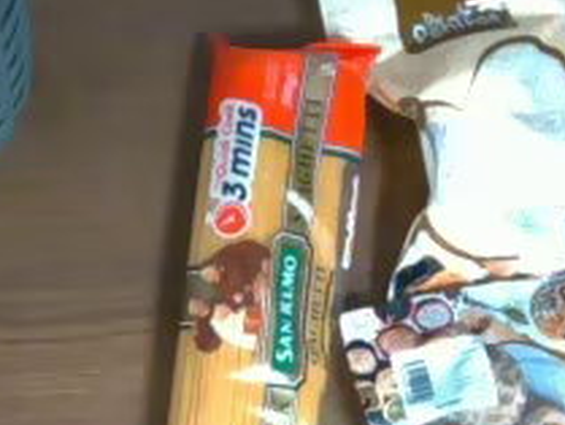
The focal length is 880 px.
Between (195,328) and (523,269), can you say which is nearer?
(195,328)

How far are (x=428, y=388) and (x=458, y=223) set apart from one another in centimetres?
9.2

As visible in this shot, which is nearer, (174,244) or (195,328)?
(195,328)

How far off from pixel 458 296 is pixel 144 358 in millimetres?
173

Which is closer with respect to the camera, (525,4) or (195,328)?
(195,328)

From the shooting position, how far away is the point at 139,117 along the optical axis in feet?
1.656

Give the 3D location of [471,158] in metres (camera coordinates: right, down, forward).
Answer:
(0.104, -0.029, 0.492)

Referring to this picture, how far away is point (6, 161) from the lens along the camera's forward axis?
48.7 cm

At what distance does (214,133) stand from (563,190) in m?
0.199

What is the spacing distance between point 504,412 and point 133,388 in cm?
19.6

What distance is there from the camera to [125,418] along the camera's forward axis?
0.455 metres

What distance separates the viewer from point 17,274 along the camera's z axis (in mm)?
470

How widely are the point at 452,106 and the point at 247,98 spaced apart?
0.374 feet

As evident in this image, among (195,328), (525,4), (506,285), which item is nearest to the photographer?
(195,328)

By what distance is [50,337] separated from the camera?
0.462m

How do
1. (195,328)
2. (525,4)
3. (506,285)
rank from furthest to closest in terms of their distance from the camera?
(525,4) > (506,285) > (195,328)

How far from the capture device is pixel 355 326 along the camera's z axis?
1.530 feet

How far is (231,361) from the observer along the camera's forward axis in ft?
1.423

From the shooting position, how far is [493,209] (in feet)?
1.606

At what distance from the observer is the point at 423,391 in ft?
1.501

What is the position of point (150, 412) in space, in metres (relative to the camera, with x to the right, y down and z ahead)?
(-0.070, 0.107, 0.458)

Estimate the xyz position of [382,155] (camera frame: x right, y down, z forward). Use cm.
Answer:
(5.7, -3.1, 51.0)

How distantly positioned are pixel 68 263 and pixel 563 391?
0.275m
